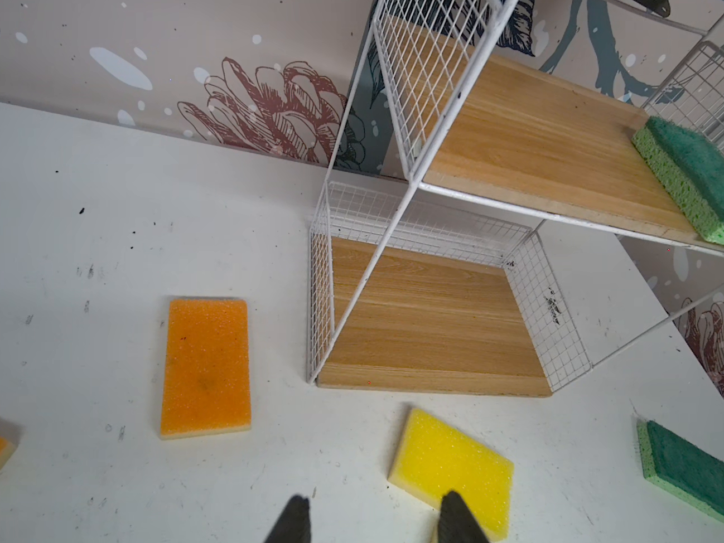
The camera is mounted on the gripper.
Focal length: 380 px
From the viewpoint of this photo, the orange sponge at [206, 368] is 32.5 cm away.
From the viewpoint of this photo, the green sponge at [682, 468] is 45.8 cm away.
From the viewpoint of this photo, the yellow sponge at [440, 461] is 35.5 cm away.
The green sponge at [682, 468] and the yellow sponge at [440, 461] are 33.4 cm apart.
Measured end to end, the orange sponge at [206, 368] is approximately 11.6 cm.
